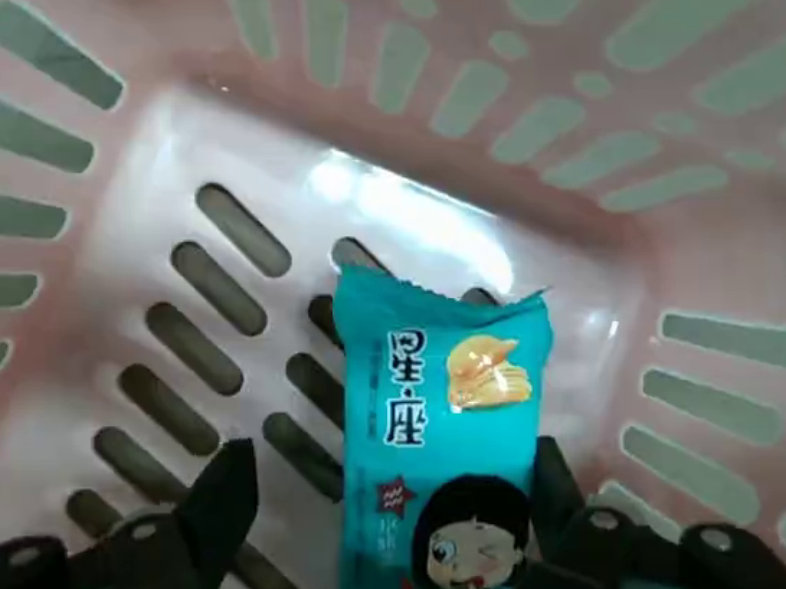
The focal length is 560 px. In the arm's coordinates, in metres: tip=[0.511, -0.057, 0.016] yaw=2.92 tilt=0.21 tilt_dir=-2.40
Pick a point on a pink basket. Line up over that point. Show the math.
Pink basket: at (714, 236)
Going straight down, the gripper lands at: (396, 449)
Offset right in the picture ≈ 0.072 m
Offset up in the picture ≈ 0.056 m
Picture right, in the arm's axes = (cos(yaw), sin(yaw)) = (cos(2.92), sin(2.92)) = (-0.976, 0.220)
Picture up, in the arm's axes = (-sin(yaw), cos(yaw)) = (-0.220, -0.976)
Move = offset right * picture right + offset up * picture up = 0.072 * (-0.976, 0.220) + 0.056 * (-0.220, -0.976) = (-0.083, -0.039) m
New position = tip + move = (0.511, -0.057) + (-0.083, -0.039) = (0.428, -0.096) m
Length of the move = sqrt((-0.083)^2 + (-0.039)^2) = 0.092 m
Already lined up (within 0.02 m)? 0.092 >= 0.02, so no
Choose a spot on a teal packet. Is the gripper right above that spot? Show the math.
Teal packet: at (441, 439)
Going straight down, the gripper lands at: (396, 449)
Offset right in the picture ≈ 0.008 m
Offset up in the picture ≈ 0.012 m
Picture right, in the arm's axes = (cos(yaw), sin(yaw)) = (cos(2.92), sin(2.92)) = (-0.976, 0.220)
Picture up, in the arm's axes = (-sin(yaw), cos(yaw)) = (-0.220, -0.976)
Move = offset right * picture right + offset up * picture up = 0.008 * (-0.976, 0.220) + 0.012 * (-0.220, -0.976) = (-0.010, -0.010) m
New position = tip + move = (0.511, -0.057) + (-0.010, -0.010) = (0.501, -0.067) m
Length of the move = sqrt((-0.010)^2 + (-0.010)^2) = 0.014 m
Lined up (within 0.02 m)? 0.014 < 0.02, so yes
